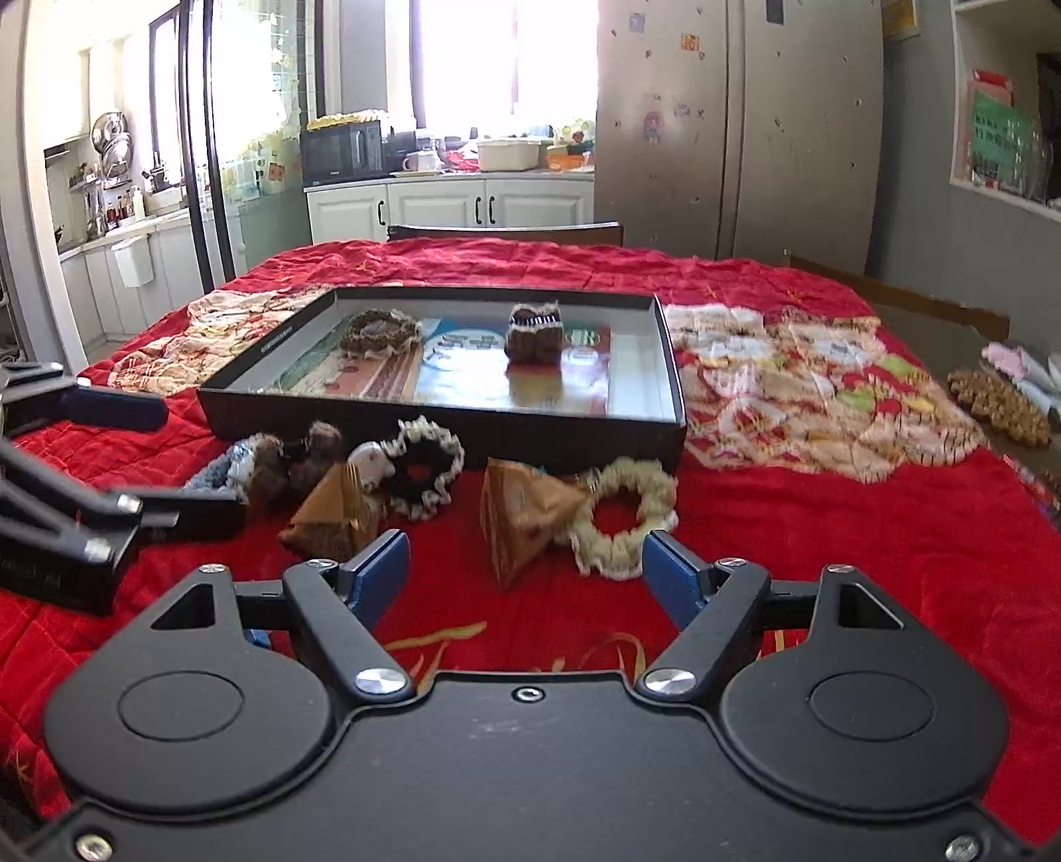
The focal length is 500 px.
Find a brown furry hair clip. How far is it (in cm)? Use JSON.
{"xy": [534, 333], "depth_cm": 37.0}
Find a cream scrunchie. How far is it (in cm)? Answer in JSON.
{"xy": [623, 514], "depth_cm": 24.6}
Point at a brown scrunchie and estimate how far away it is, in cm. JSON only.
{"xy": [381, 329], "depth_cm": 42.2}
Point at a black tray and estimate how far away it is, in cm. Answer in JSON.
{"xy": [439, 414], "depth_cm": 26.5}
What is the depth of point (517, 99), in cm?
200.4
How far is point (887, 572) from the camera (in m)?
0.198
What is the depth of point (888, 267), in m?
1.210
